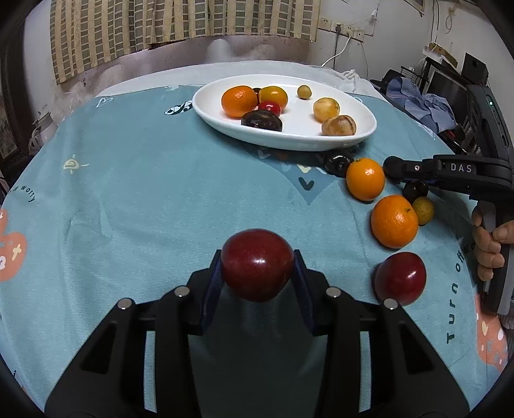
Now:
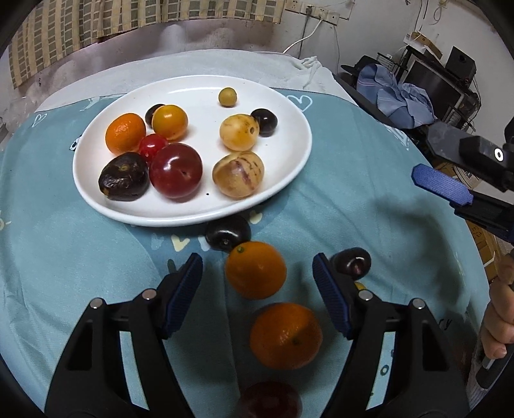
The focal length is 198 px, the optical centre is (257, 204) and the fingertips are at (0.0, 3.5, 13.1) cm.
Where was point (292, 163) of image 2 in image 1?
[368, 128]
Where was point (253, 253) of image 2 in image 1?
[365, 161]
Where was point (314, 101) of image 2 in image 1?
[364, 101]
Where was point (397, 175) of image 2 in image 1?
[433, 149]
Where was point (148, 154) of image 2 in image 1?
[270, 112]
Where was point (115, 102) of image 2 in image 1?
[211, 83]
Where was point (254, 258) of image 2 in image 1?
[366, 165]
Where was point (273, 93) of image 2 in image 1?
[338, 91]
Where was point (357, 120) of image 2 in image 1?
[399, 115]
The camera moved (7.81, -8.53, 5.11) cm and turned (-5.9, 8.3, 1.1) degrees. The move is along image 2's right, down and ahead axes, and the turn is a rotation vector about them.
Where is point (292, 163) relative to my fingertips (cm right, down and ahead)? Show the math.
In image 1: (368, 128)
Lens distortion: too large to triangulate
Estimated depth ≈ 16.6 cm
Right of the camera ≈ 3.1 cm
Down from the camera ≈ -3.5 cm
From the fingertips = (right, down, depth) − fingertips = (3.1, -3.5, 16.6) − (0.0, 3.5, 13.1) = (3.1, -7.0, 3.5) cm
If I closed now, would that point be between the fingertips? no
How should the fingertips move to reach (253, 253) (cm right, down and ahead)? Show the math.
In image 1: (365, 161)
Lens distortion: too large to triangulate
Estimated depth ≈ 11.3 cm
Right of the camera = (x − centre x) × depth / focal length = (253 − 257) × 11.3 / 198 = -0.2 cm
Down from the camera = (y − centre y) × depth / focal length = (253 − 204) × 11.3 / 198 = 2.8 cm
From the fingertips = (right, down, depth) − fingertips = (-0.2, 2.8, 11.3) − (0.0, 3.5, 13.1) = (-0.2, -0.7, -1.8) cm
If I closed now, would that point be between the fingertips? maybe
